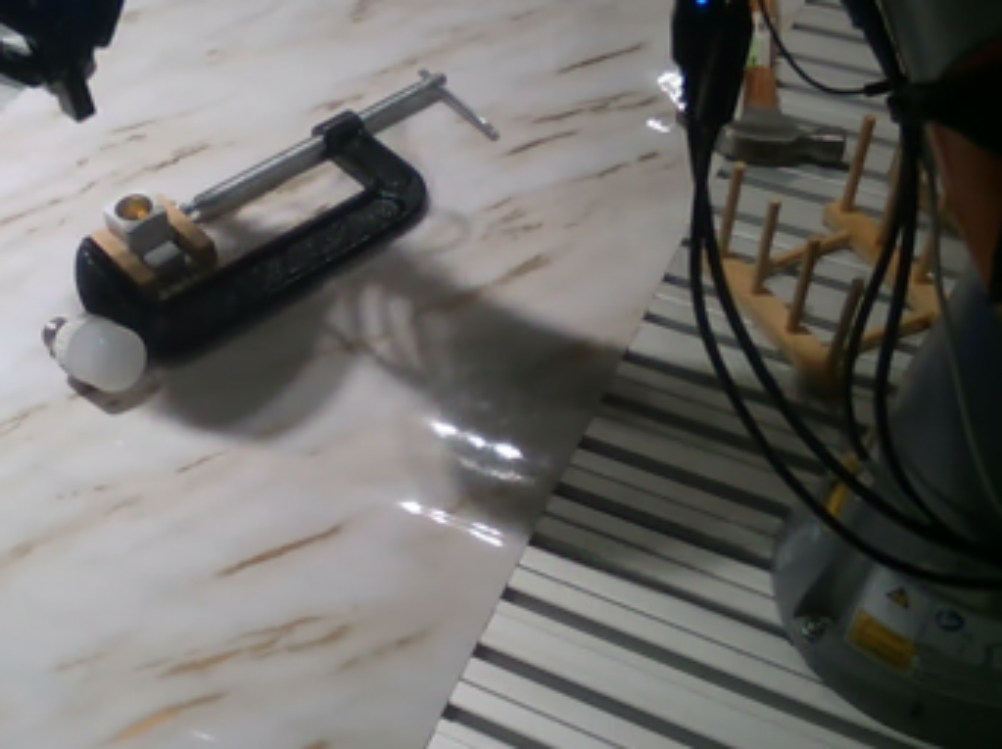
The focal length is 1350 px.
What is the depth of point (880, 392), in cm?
72.2
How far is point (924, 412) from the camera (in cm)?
68.3
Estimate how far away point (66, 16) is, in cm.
83.4
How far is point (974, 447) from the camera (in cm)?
66.2
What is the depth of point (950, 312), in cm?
68.7
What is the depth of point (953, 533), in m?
0.67
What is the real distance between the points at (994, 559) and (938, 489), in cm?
4.2
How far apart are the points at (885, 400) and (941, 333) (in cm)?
4.6
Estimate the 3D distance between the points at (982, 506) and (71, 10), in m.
0.59
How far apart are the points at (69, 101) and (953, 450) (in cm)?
56.8
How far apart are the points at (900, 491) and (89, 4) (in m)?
0.57
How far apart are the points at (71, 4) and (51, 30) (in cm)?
2.0
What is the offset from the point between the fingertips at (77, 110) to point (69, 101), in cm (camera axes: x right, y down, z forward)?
-0.1, -0.1, -2.4
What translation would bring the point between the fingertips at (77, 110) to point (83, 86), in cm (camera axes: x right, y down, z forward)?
0.9, -1.1, -2.2
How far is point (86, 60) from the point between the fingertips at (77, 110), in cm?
4.5
